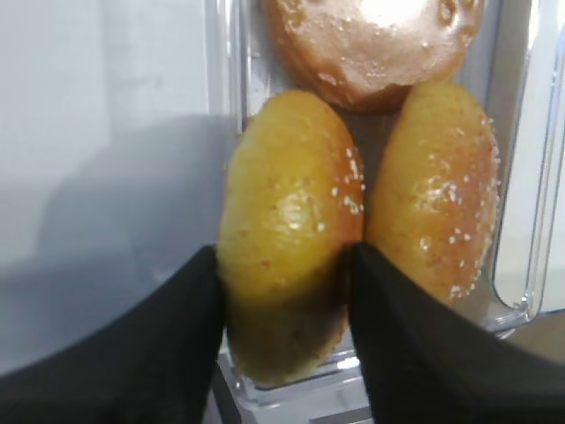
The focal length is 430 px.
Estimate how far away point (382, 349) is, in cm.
9.1
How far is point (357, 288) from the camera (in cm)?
11.1
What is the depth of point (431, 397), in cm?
6.3
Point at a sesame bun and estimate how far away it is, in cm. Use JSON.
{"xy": [288, 213], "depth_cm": 10.4}
